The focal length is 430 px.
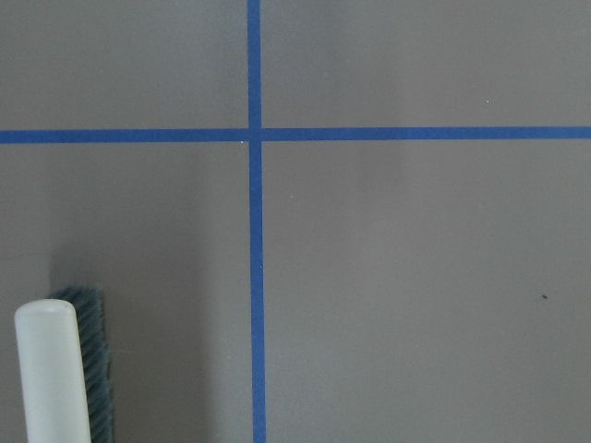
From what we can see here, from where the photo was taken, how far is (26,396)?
0.892 feet

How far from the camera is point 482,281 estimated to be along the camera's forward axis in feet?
1.115

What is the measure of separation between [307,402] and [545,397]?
19.2 cm

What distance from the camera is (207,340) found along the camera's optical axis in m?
0.329

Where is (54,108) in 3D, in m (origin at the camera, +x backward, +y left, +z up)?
(-0.321, 0.182, 0.084)

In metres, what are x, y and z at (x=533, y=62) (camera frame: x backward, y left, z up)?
(-0.340, -0.189, 0.126)

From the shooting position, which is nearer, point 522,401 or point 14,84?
point 14,84

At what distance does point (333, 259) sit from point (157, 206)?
142 millimetres

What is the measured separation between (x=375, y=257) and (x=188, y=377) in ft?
0.564

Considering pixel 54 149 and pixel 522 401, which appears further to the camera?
pixel 522 401

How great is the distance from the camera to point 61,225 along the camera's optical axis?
0.322 m

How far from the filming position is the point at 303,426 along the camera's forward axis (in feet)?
1.091

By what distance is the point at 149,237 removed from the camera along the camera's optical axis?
0.326 meters

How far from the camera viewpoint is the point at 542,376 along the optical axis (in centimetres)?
34.3

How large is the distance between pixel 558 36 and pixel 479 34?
6.5cm

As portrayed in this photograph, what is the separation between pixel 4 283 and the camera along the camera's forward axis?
0.321 metres

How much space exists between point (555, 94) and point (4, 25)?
430mm

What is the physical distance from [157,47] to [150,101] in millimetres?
41

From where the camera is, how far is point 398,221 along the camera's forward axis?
33.6 centimetres

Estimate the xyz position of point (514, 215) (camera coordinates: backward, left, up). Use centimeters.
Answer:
(-34.1, -17.4, 0.4)
